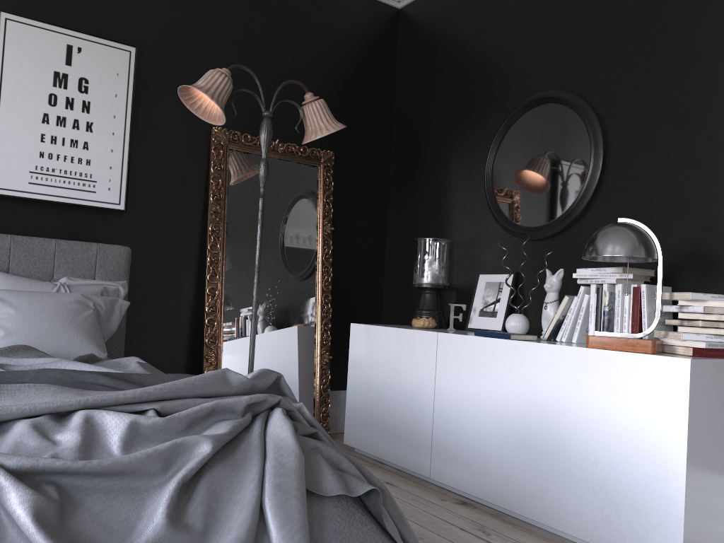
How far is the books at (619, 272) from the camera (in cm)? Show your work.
Opposite edges: (575, 272), (655, 271)
Actual size ≈ 40.7 cm
Size in the image = sqrt((655 - 575)^2 + (272 - 271)^2) = 80 px
Focal length ≈ 630 px
Depth = focal length * actual size / size in the image = 630 * 40.7 / 80 = 320.5 cm
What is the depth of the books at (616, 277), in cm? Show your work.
Opposite edges: (572, 276), (651, 278)
Actual size ≈ 39.8 cm
Size in the image = sqrt((651 - 572)^2 + (278 - 276)^2) = 79 px
Depth = focal length * actual size / size in the image = 630 * 39.8 / 79 = 317.4 cm
